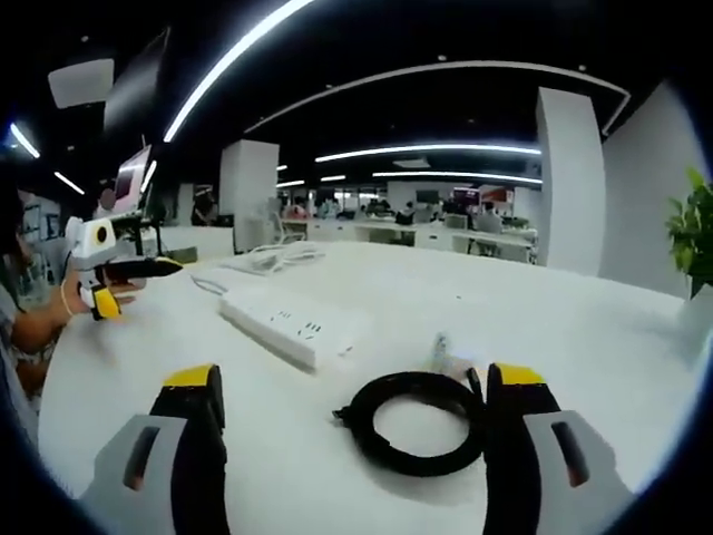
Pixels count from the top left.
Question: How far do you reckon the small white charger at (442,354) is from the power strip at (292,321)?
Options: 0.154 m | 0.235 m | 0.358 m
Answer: 0.154 m

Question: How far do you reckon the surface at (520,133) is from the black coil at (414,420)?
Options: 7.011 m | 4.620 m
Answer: 4.620 m

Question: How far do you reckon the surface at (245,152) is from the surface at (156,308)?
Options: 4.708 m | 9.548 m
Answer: 4.708 m

